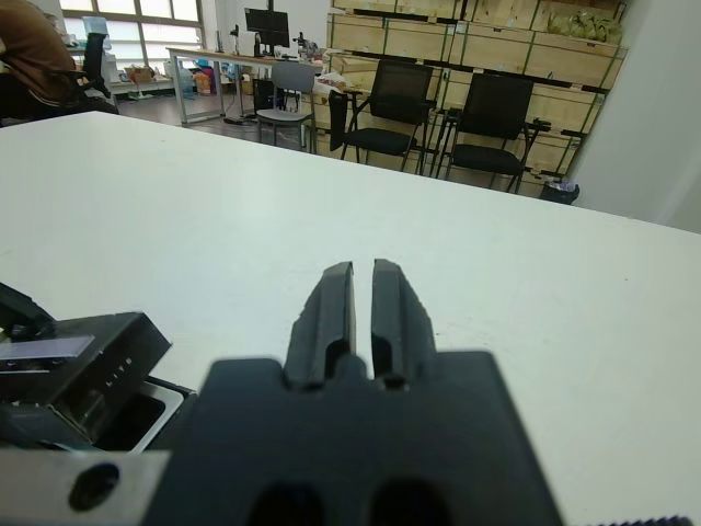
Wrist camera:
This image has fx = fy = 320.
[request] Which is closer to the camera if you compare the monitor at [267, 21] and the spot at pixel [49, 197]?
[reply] spot at pixel [49, 197]
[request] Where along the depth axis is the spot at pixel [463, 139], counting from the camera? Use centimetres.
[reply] 243.9
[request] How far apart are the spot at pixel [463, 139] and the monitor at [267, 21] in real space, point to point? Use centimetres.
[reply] 293.4
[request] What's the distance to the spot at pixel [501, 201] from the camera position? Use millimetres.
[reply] 569
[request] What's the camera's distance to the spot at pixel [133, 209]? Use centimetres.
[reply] 39.1
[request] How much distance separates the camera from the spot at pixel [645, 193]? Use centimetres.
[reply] 207.0
